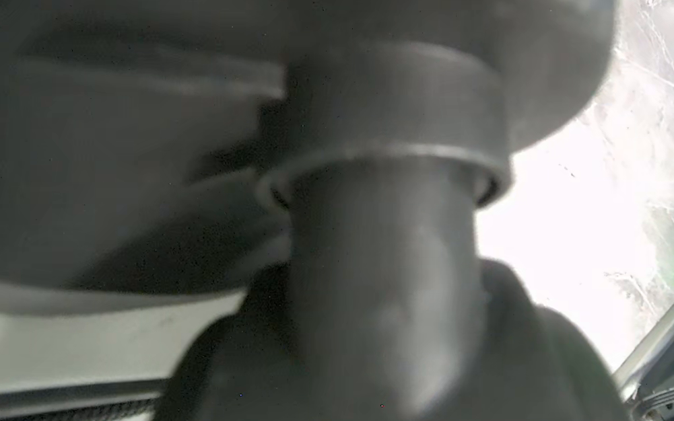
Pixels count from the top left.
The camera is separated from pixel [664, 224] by 303 millimetres.
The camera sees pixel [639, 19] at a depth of 335 millimetres.
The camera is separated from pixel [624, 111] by 313 millimetres.
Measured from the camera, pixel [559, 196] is 287 millimetres away.
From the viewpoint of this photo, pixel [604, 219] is 291 millimetres away.
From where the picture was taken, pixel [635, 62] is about 325 millimetres away.
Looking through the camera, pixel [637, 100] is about 318 millimetres away.
